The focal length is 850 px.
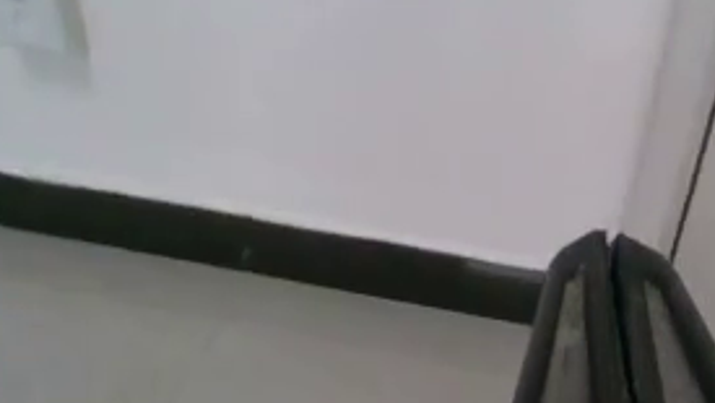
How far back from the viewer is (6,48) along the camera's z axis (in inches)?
34.95

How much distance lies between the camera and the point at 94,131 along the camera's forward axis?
90.7 cm

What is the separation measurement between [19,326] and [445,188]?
42.5 cm

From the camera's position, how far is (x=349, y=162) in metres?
0.840

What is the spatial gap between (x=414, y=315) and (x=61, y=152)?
1.270ft

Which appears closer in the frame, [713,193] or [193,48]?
[713,193]

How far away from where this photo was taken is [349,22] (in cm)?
77.4

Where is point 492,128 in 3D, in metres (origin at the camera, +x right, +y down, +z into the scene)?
(0.125, -0.067, 0.780)

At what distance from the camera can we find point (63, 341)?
85.5 cm

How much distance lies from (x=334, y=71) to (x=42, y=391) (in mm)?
387

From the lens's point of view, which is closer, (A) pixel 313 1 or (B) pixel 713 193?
(B) pixel 713 193

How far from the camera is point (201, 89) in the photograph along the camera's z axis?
849mm

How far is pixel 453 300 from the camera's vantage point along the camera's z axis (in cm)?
87.5

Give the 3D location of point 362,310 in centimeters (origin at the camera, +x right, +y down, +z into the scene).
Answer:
(0.7, 11.2, 87.1)

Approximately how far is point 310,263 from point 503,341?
0.215 metres

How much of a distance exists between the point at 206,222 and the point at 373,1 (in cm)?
29.5

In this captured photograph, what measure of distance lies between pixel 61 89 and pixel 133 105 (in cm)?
7.0

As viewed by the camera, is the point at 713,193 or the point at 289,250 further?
the point at 289,250

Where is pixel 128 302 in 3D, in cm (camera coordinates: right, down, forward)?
(-22.0, 10.3, 89.2)

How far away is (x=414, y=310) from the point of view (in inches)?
34.11

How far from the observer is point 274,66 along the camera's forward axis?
81.6 cm
